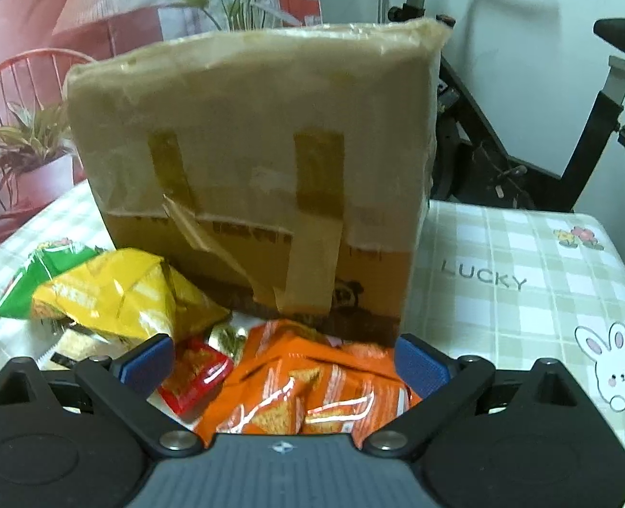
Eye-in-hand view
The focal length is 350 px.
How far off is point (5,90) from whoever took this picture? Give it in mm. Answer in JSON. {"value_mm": 445}
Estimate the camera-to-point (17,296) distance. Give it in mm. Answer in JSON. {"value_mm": 231}
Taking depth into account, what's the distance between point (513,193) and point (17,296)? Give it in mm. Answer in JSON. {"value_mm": 749}
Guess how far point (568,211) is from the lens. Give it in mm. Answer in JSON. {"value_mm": 663}
